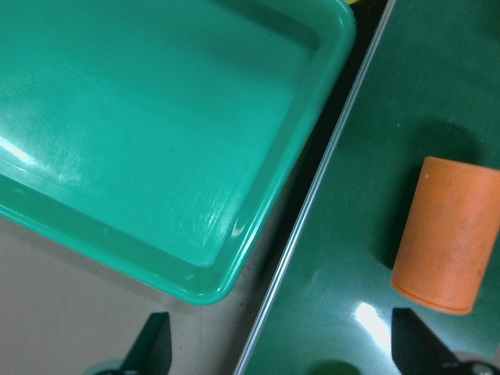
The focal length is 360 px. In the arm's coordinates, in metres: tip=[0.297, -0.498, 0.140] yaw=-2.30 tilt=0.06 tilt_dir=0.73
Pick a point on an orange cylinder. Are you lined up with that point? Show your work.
Orange cylinder: at (451, 226)
Going straight down, the gripper lands at: (277, 261)
Error right in the picture ≈ 0.092 m
Error up in the picture ≈ 0.032 m
Picture right, in the arm's axes = (cos(yaw), sin(yaw)) = (cos(-2.30), sin(-2.30)) = (-0.666, -0.746)
Picture up, in the arm's axes = (-sin(yaw), cos(yaw)) = (0.746, -0.666)
Move = error right × picture right + error up × picture up = 0.092 × (-0.666, -0.746) + 0.032 × (0.746, -0.666) = (-0.037, -0.090) m
Goal = tip + move = (0.297, -0.498) + (-0.037, -0.090) = (0.260, -0.588) m
Length of the move = √((-0.037)² + (-0.090)²) = 0.097 m
Lined up (within 0.02 m)? 0.097 ≥ 0.02, so no
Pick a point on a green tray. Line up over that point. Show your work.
Green tray: at (158, 117)
Going straight down, the gripper lands at: (277, 261)
Error right in the picture ≈ -0.091 m
Error up in the picture ≈ 0.101 m
Picture right, in the arm's axes = (cos(yaw), sin(yaw)) = (cos(-2.30), sin(-2.30)) = (-0.666, -0.746)
Picture up, in the arm's axes = (-sin(yaw), cos(yaw)) = (0.746, -0.666)
Move = error right × picture right + error up × picture up = -0.091 × (-0.666, -0.746) + 0.101 × (0.746, -0.666) = (0.136, 0.001) m
Goal = tip + move = (0.297, -0.498) + (0.136, 0.001) = (0.433, -0.497) m
Length of the move = √(0.136² + 0.001²) = 0.136 m
Lined up before the move (within 0.02 m)? 0.136 ≥ 0.02, so no
